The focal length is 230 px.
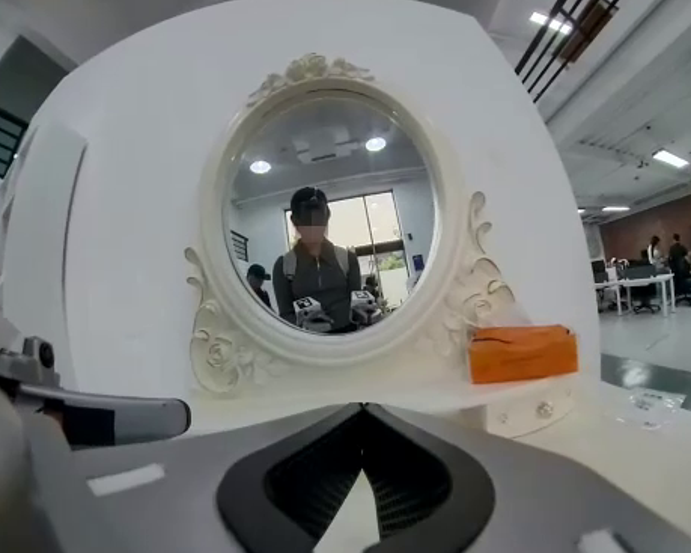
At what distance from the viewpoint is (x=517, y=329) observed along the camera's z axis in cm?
27.2

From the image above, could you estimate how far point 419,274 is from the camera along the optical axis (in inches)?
16.66

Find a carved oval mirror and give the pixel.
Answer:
[327,229]

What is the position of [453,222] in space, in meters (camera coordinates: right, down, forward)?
(0.197, -0.103, 0.387)

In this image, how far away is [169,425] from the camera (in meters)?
0.101

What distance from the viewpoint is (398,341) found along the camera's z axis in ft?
1.228

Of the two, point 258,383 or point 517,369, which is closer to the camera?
point 517,369

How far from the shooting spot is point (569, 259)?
0.393 metres

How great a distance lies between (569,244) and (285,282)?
66.5 cm

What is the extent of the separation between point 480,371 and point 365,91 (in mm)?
616

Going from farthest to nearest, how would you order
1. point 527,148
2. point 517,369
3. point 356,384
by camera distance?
1. point 527,148
2. point 356,384
3. point 517,369

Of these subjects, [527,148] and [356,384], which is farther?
[527,148]

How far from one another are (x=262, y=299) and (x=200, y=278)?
0.455ft

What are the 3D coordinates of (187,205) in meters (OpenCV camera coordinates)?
(-0.382, -0.175, 0.492)

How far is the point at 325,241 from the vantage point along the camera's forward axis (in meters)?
0.469

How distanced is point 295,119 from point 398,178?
0.291 meters

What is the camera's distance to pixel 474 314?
1.181 feet

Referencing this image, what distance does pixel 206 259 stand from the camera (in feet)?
1.409
